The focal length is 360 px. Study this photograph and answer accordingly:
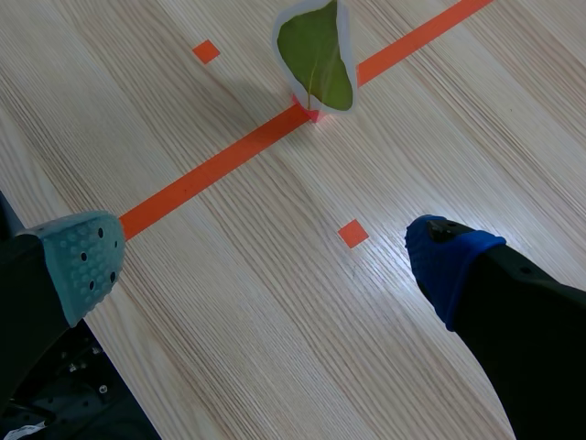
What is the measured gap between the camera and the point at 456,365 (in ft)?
0.954

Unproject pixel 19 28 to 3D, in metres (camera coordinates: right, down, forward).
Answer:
(-0.259, -0.176, 0.329)

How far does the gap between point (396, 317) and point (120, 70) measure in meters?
0.331

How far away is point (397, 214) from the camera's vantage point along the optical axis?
31.9cm

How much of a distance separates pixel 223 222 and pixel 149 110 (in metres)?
0.125

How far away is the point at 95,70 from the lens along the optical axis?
0.326m

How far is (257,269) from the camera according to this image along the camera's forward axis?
29.5 cm

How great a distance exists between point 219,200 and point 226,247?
41 mm

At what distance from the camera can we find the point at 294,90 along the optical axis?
306mm

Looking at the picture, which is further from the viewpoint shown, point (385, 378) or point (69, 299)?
point (385, 378)

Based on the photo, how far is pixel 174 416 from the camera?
10.27 inches

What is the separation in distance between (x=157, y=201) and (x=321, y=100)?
0.528 feet

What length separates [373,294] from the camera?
29.9cm

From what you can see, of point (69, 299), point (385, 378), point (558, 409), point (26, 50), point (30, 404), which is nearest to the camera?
point (558, 409)

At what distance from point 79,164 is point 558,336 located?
0.340m

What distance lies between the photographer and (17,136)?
0.302 meters

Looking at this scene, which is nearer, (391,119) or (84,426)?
(391,119)

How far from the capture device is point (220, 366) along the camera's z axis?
0.273 metres

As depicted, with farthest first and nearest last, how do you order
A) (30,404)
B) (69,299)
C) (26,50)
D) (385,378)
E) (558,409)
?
(30,404) → (26,50) → (385,378) → (69,299) → (558,409)

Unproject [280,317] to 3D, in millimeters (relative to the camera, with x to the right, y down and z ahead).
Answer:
(-15, 80, 287)

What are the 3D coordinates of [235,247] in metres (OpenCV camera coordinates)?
(-0.052, 0.024, 0.298)

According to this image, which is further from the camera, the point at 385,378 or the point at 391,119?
the point at 391,119

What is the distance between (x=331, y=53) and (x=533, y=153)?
23.8cm
